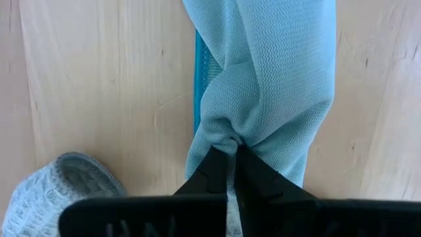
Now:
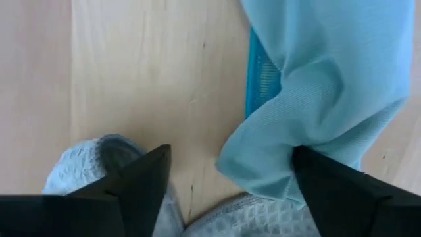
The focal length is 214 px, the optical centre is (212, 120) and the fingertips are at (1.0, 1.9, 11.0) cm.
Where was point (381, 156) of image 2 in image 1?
[350, 147]
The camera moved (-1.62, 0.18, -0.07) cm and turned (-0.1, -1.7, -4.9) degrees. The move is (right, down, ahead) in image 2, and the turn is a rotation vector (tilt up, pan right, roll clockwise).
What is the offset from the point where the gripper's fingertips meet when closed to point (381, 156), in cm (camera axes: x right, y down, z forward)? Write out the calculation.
Same point in image 1: (350, 147)
Lens distortion: small
Corrected for the turn = (350, 147) rotated by (0.1, 1.7, 4.9) degrees = (356, 159)
Parallax in x = 356 - 381 = -25 px
Pixels from centre = 356 - 212 = 144 px
Depth = (focal length · move right - pixels from centre · move ahead) / parallax = (214 · (-1.62) - 144 · (-0.07)) / (-25) = (-346.68 - (-10.08)) / (-25) = -336.6 / (-25) = 13.5 cm
Right of the camera = (x - centre x) · depth / focal length = (381 - 212) · 13.5 / 214 = 10.7 cm
Down from the camera = (y - centre y) · depth / focal length = (156 - 120) · 13.5 / 214 = 2.3 cm
From the fingertips = (right, down, depth) - fingertips = (10.7, 2.3, 13.5) - (1.0, 1.9, 11.0) = (9.7, 0.4, 2.5) cm
If I closed now, would that point be between the fingertips? no
